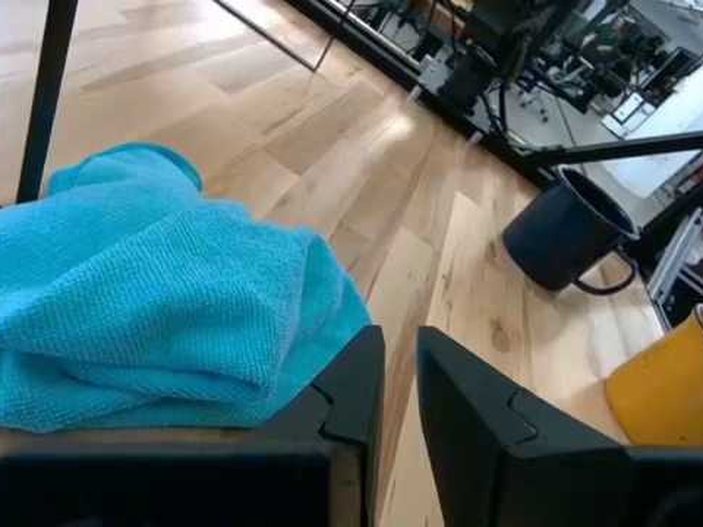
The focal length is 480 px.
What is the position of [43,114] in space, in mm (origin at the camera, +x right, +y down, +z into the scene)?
(-113, -54, 176)

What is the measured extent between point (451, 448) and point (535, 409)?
1.7cm

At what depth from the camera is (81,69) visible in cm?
32.0

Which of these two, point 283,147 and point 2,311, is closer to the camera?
point 2,311

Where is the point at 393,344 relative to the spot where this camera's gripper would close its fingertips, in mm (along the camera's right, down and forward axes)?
(13, 31, 188)

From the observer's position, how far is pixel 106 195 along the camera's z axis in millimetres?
201

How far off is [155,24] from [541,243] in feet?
1.33

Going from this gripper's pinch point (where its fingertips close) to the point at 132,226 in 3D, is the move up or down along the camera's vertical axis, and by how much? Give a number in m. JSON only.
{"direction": "up", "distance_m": 0.035}

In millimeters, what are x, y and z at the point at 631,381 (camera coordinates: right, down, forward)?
(225, 95, 372)

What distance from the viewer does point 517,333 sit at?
384 millimetres

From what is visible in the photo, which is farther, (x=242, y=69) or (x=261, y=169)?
(x=242, y=69)

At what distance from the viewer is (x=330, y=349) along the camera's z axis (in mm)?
259

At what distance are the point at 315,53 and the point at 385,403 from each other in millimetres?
472

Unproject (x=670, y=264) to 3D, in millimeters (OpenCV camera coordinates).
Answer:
(448, 1, 651)

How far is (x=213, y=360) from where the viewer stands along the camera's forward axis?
175 millimetres

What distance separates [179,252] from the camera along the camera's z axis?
0.18 metres

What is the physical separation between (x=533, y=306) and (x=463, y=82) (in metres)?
0.38

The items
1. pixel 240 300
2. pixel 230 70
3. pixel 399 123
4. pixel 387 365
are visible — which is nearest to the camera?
pixel 240 300

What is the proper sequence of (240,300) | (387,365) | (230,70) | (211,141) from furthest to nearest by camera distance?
(230,70), (211,141), (387,365), (240,300)

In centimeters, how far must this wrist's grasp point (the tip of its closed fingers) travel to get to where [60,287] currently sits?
11.6

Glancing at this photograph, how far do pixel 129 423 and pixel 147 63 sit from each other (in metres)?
0.30

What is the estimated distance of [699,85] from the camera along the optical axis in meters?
3.58

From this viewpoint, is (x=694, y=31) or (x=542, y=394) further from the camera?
(x=694, y=31)

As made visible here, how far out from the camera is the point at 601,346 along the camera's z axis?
450 millimetres

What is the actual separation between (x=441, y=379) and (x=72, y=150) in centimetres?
26.7

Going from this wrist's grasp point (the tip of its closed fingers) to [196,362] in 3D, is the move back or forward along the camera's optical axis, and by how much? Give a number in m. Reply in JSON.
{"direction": "forward", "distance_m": 0.066}

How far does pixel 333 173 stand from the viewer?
0.41m
